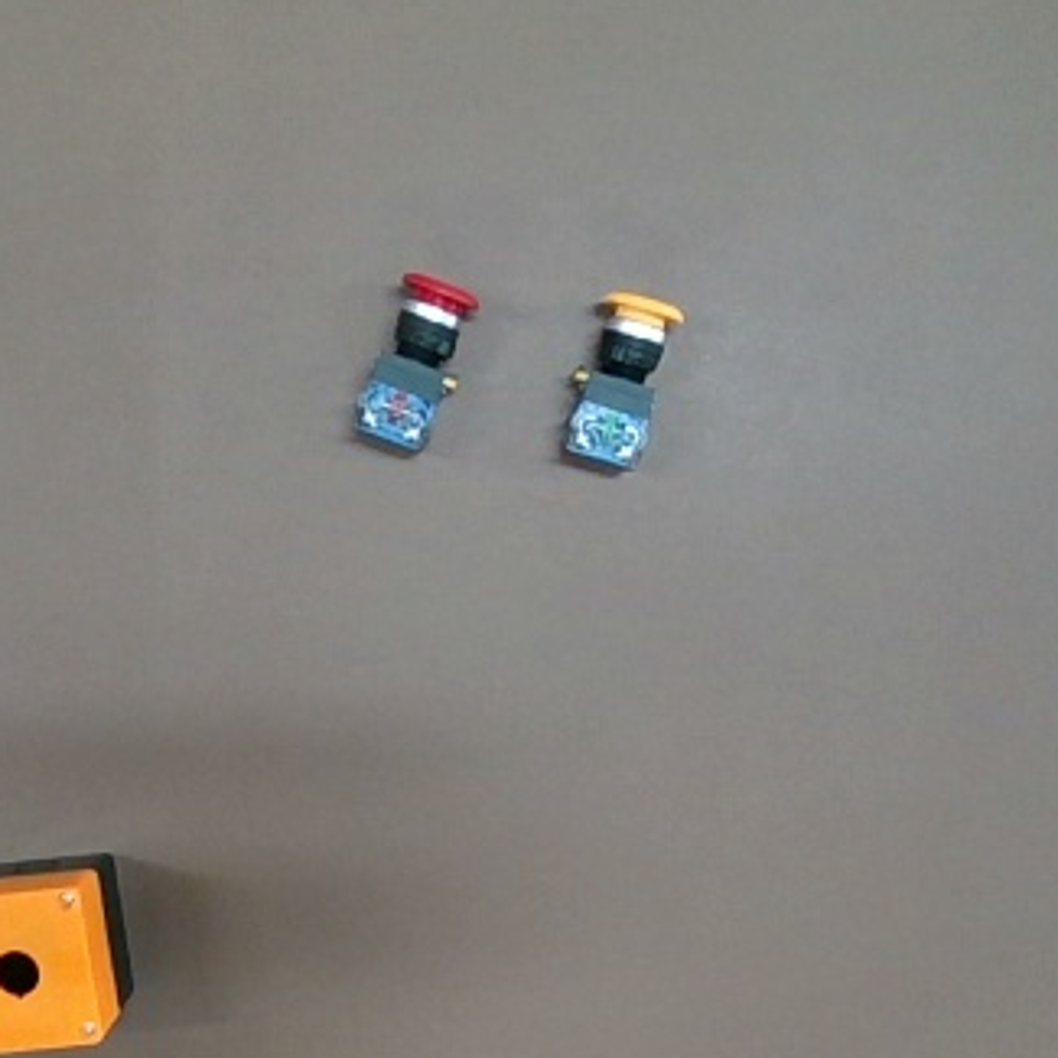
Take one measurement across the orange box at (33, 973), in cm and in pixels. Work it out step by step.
True size ~ 8.7 cm
Endpoints: (20, 865), (43, 1046)
Apparent size = sqrt((43 - 20)**2 + (1046 - 865)**2) = 182 px
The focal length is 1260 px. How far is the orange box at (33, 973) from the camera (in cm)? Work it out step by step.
Depth = focal length * true size / apparent size = 1260 * 8.7 / 182 = 60.2 cm
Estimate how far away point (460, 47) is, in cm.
58.5
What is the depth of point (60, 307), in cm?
60.6
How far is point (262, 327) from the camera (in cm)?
60.5
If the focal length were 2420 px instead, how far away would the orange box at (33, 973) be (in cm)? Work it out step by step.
Depth = focal length * true size / apparent size = 2420 * 8.7 / 182 = 115.7 cm
